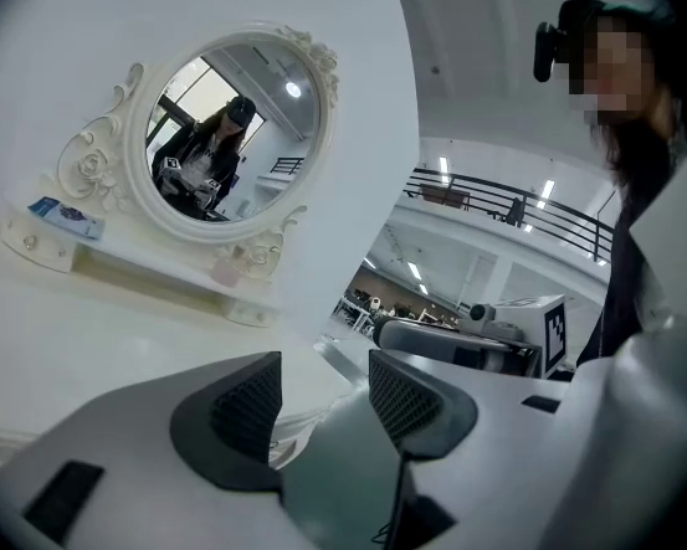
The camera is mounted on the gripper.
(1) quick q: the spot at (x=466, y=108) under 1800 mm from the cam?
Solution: nope
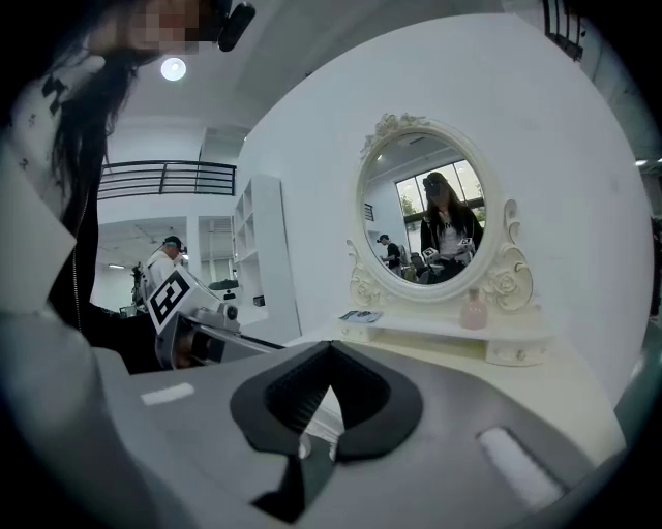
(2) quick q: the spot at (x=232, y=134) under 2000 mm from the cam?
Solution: nope
